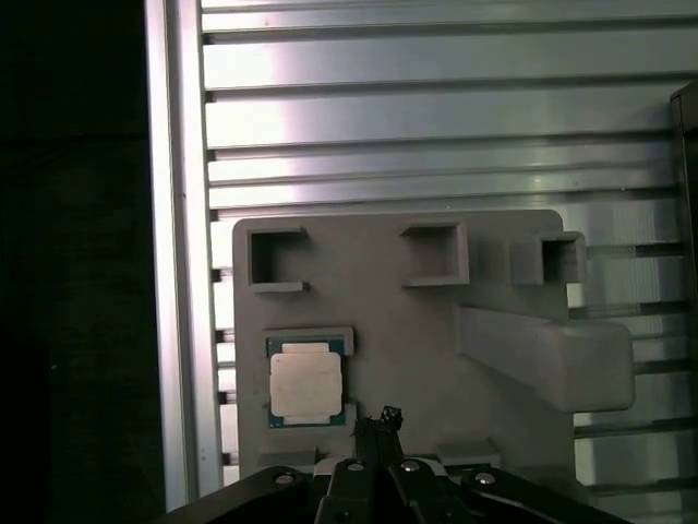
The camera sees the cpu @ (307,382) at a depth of 26.1 cm.
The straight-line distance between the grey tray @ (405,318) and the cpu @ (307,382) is 7.4 cm.
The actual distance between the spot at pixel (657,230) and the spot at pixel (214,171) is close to 30.4 cm.
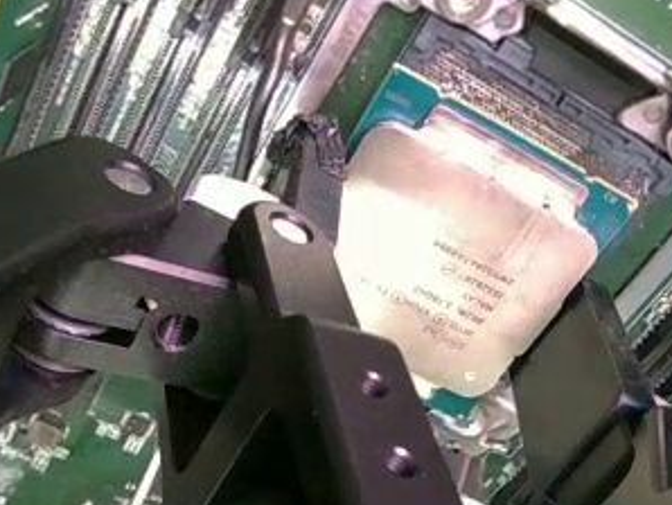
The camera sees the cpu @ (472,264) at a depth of 14.9 cm.
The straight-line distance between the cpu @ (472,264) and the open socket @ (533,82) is 3.2 cm.
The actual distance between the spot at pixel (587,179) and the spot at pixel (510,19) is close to 2.9 cm.
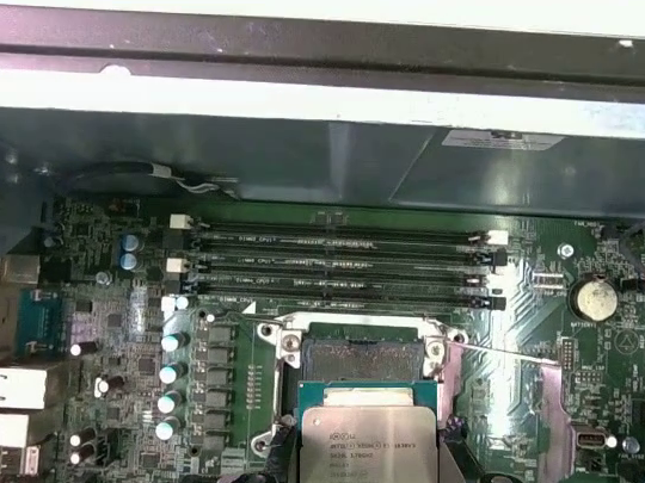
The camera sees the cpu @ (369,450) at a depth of 14.5 cm.
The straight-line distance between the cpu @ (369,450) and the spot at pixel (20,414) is 15.7 cm.
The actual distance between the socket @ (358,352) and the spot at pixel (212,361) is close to 7.1 cm.
